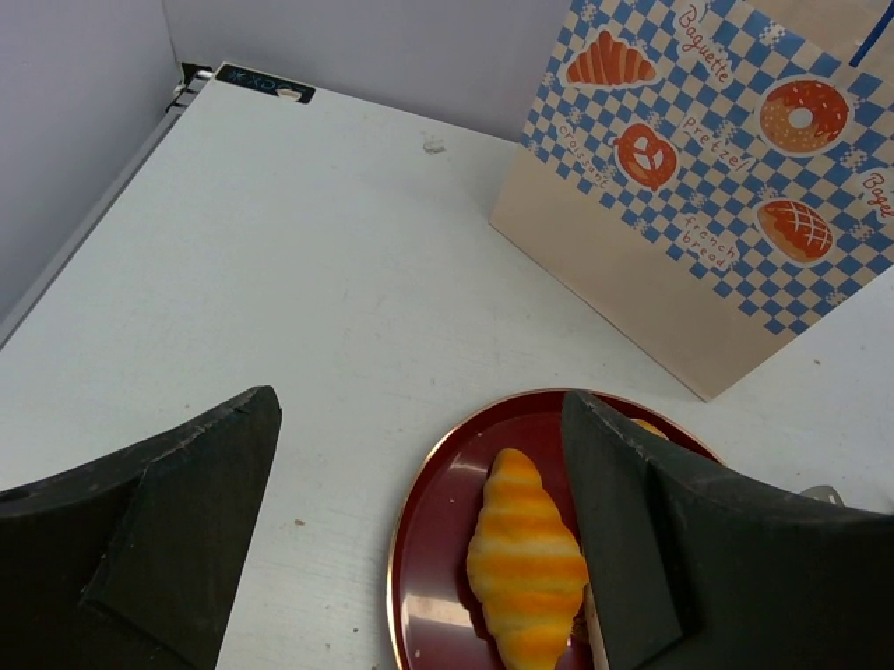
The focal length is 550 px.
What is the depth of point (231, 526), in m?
0.115
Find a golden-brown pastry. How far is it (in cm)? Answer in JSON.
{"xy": [525, 568], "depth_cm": 34.3}
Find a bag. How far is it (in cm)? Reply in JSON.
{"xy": [700, 182], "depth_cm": 39.6}
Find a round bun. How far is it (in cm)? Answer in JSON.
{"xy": [792, 226], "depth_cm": 37.1}
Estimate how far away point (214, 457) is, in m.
0.106
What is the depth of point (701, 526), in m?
0.072
